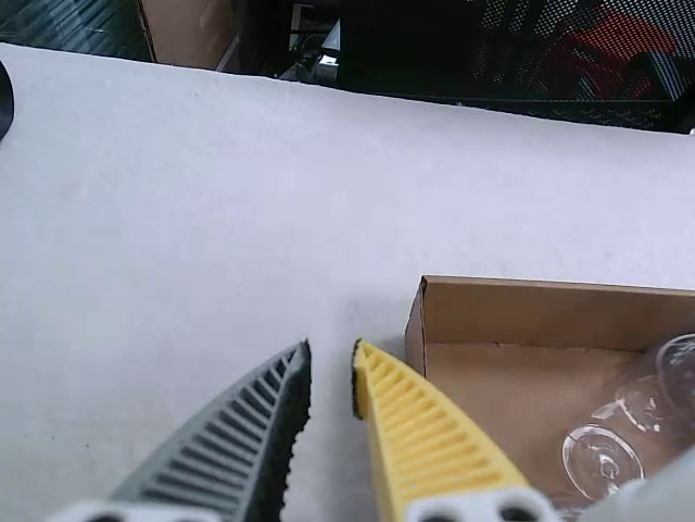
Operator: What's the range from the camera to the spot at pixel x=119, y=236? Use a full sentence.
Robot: From the lens, the spot at pixel x=119, y=236 is about 25.8cm away.
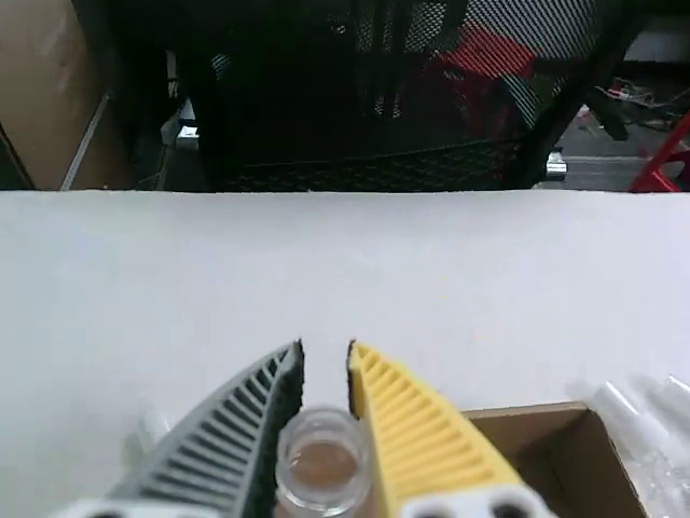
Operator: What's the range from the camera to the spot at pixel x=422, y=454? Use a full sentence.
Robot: From the lens, the spot at pixel x=422, y=454 is about 9.0cm away.
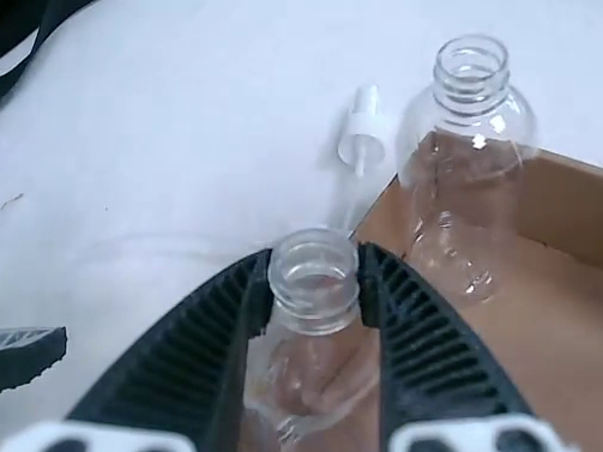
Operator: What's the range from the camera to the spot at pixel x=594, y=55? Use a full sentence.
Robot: From the lens, the spot at pixel x=594, y=55 is about 29.7cm away.
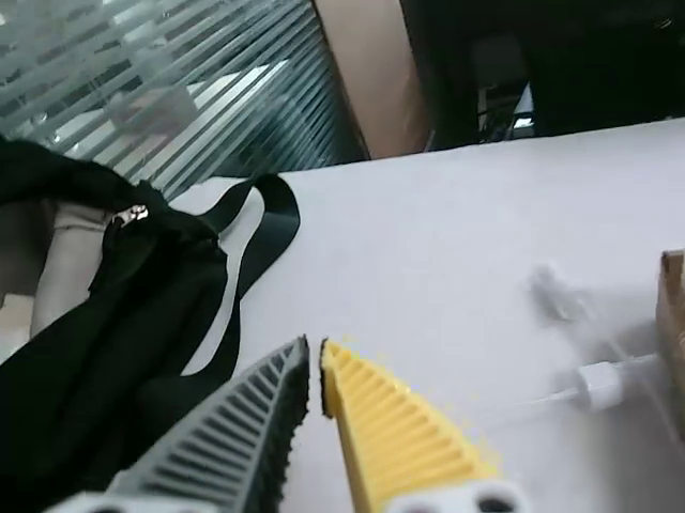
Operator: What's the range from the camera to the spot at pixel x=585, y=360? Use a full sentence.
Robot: From the lens, the spot at pixel x=585, y=360 is about 28.9cm away.
